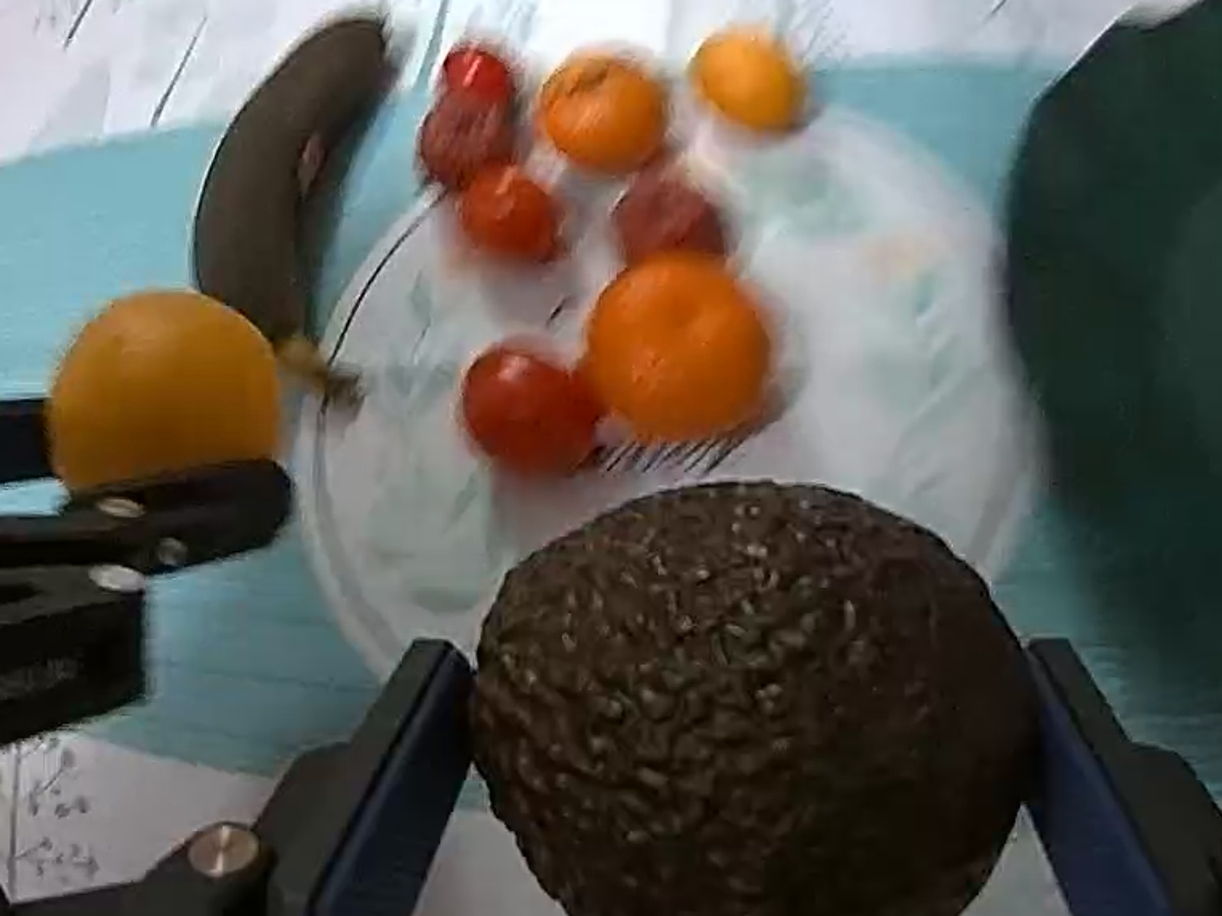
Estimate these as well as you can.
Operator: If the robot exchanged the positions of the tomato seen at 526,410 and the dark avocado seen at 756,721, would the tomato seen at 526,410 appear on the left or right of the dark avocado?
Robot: right
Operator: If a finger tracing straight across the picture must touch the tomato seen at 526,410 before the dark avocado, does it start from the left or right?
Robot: left
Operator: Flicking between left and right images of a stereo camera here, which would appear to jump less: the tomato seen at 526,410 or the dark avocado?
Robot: the tomato
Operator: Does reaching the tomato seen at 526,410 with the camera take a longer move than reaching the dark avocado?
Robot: yes
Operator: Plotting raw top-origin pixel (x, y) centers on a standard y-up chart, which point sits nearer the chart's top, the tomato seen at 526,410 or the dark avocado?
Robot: the dark avocado
